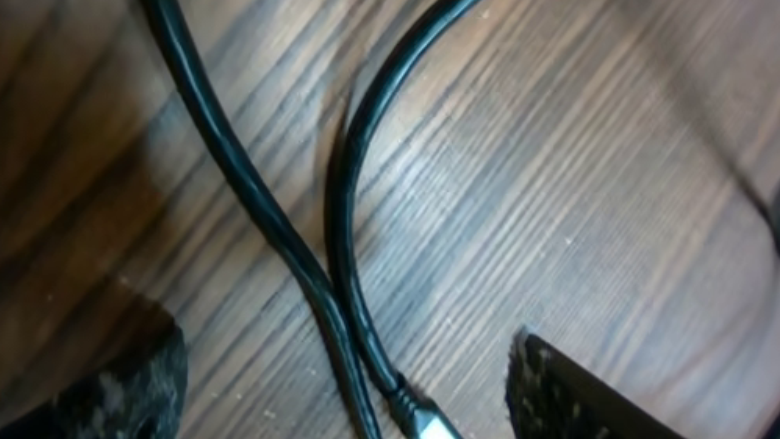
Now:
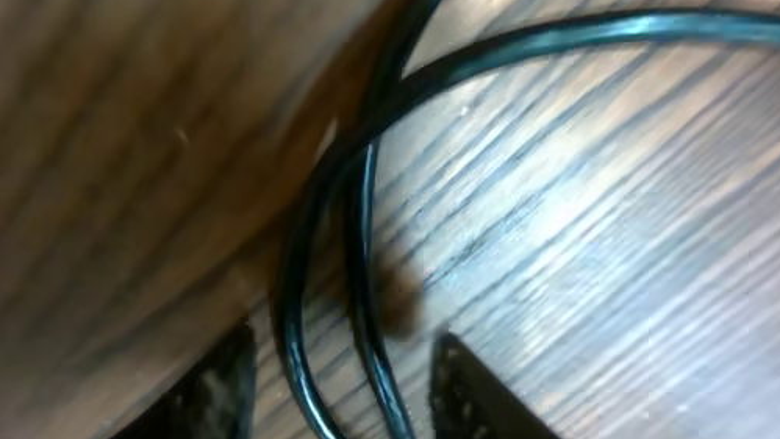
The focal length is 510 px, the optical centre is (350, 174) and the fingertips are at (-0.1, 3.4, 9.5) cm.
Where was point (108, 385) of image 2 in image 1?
[15, 313]
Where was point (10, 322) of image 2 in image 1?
out of view
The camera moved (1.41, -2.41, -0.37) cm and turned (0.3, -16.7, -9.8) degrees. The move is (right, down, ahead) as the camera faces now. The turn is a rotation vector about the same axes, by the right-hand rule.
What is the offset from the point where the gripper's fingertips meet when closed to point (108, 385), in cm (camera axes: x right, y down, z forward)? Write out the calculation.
Same point in image 1: (15, 313)
Lens distortion: small
Without the rotation = (15, 313) rotated by (-0.3, 16.7, 9.8) degrees = (182, 258)
Disparity in y = 258 - 385 = -127 px
Pixels from centre = 258 - 174 = 84 px
Depth = (focal length · move down - pixels from centre · move ahead) / disparity = (510 · (-2.41) - 84 · (-0.37)) / (-127) = (-1229.1 - (-31.08)) / (-127) = -1198.02 / (-127) = 9.4 cm
Right of the camera = (x - centre x) · depth / focal length = (108 - 350) · 9.4 / 510 = -4.5 cm
Down from the camera = (y - centre y) · depth / focal length = (385 - 174) · 9.4 / 510 = 3.9 cm
Offset = (right, down, depth) - fingertips = (-4.5, 3.9, 9.4) - (-0.1, 3.4, 9.5) = (-4.4, 0.5, -0.1) cm
Between the fingers? maybe
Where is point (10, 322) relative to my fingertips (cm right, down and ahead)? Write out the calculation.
Same point in image 1: out of view, so can't triangulate
Depth by eye ≈ 8.8 cm
Right of the camera = (x - centre x) · depth / focal length = (10 - 350) · 8.8 / 510 = -5.9 cm
Down from the camera = (y - centre y) · depth / focal length = (322 - 174) · 8.8 / 510 = 2.6 cm
Offset = (right, down, depth) - fingertips = (-5.9, 2.6, 8.8) - (-0.1, 3.4, 9.5) = (-5.8, -0.8, -0.7) cm
Between the fingers? no
